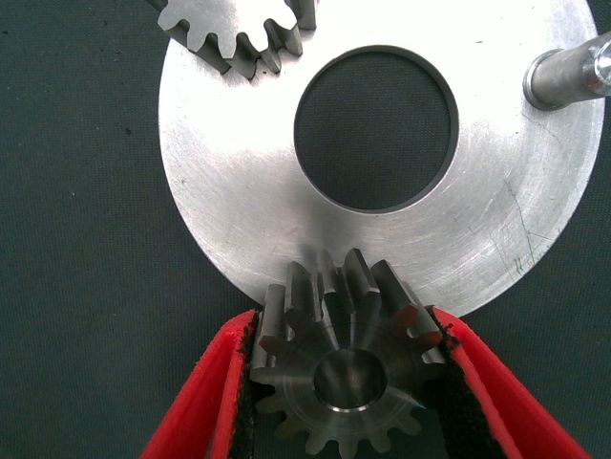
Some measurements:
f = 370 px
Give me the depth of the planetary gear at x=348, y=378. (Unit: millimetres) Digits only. 79
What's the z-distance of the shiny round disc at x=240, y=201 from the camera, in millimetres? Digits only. 122
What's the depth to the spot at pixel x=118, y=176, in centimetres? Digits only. 12.6
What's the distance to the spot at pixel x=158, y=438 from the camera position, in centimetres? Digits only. 5.9
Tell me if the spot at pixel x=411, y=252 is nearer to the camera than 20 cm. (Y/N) Y.
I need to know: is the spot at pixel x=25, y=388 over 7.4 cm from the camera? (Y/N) Y.
